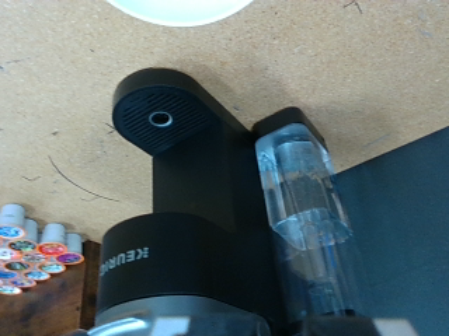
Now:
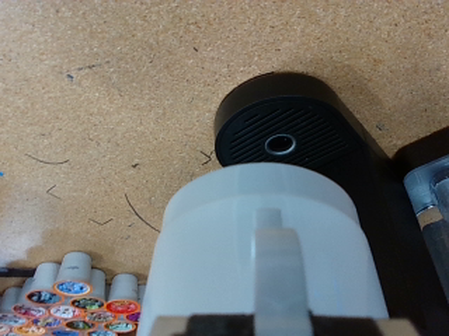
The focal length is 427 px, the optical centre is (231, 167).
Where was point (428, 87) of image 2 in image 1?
[263, 81]
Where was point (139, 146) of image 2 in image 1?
[57, 118]
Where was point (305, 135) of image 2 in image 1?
[177, 112]
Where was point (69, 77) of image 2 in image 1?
[0, 68]
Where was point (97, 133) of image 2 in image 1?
[23, 108]
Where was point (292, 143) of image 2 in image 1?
[169, 118]
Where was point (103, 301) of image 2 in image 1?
[35, 244]
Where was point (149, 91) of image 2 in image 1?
[61, 78]
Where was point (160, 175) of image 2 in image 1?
[76, 141]
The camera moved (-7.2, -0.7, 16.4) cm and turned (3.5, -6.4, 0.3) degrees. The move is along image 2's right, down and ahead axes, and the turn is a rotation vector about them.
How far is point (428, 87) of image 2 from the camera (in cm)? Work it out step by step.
Match in image 1: (263, 81)
Lens distortion: small
Without the rotation = (263, 81) rotated by (-3.5, 6.4, -0.3) degrees = (311, 107)
Disparity in x = 311 - 428 = -117 px
Pixels from centre = 311 - 231 = 80 px
Depth = (focal length × move right - pixels from centre × move ahead) / disparity = (427 × (-7.2) - 80 × 16.4) / (-117) = (-3074.4 - 1312) / (-117) = -4386.4 / (-117) = 37.5 cm
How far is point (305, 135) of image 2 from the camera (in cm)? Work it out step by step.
Match in image 1: (177, 112)
Lens distortion: small
Without the rotation = (177, 112) rotated by (-3.5, 6.4, -0.3) degrees = (225, 139)
Disparity in x = 225 - 305 = -80 px
Pixels from centre = 225 - 231 = -6 px
Depth = (focal length × move right - pixels from centre × move ahead) / disparity = (427 × (-7.2) - (-6) × 16.4) / (-80) = (-3074.4 - (-98.4)) / (-80) = -2976 / (-80) = 37.2 cm
